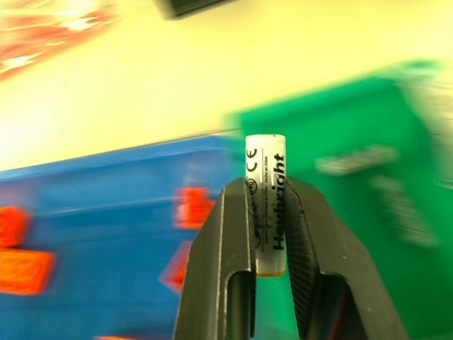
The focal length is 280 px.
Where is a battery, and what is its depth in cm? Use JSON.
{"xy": [265, 205], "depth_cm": 8.8}
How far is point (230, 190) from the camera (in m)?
0.083
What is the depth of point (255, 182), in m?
0.090
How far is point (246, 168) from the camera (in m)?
0.093
